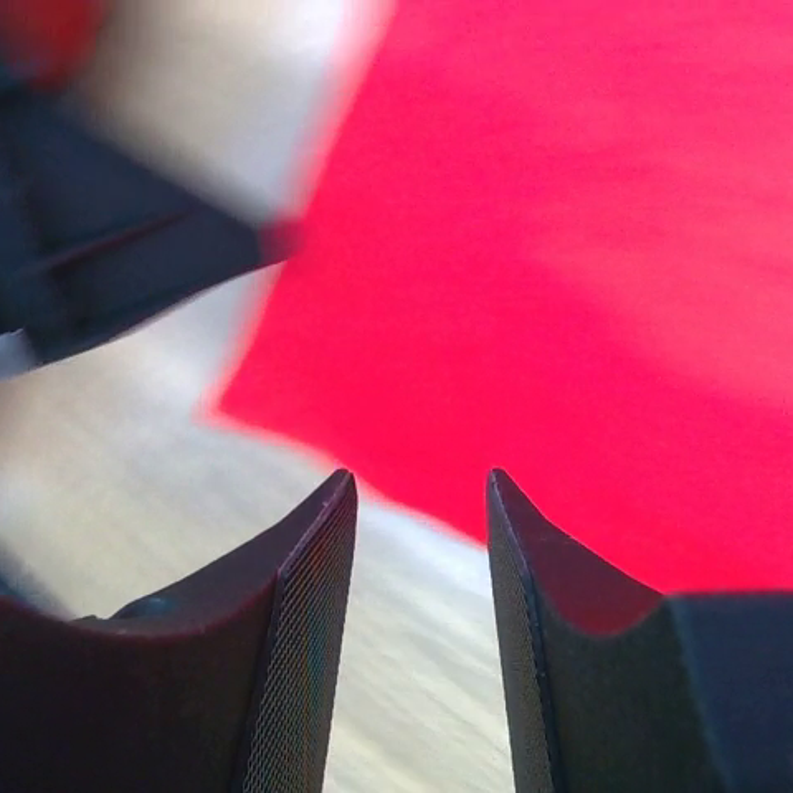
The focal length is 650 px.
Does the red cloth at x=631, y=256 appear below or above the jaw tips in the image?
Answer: above
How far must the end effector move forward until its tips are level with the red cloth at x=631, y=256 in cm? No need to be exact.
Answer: approximately 9 cm
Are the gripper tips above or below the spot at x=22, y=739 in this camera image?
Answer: above
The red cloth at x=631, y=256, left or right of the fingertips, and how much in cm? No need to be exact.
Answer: 7 cm right
